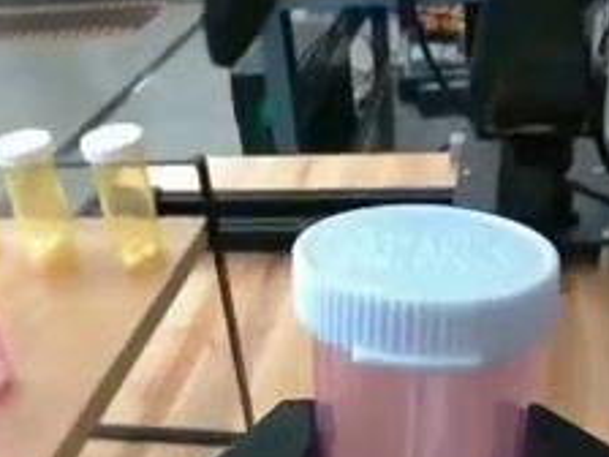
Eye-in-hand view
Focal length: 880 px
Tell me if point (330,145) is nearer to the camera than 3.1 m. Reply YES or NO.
YES
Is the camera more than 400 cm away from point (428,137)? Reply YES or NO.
NO
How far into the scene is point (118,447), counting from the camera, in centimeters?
Somewhere near 52.4 cm.
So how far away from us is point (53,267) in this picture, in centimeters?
Estimated at 41.3 cm.
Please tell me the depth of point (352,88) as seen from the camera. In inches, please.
Its depth is about 91.7 in.
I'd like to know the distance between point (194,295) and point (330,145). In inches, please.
Straight line: 60.2 in.
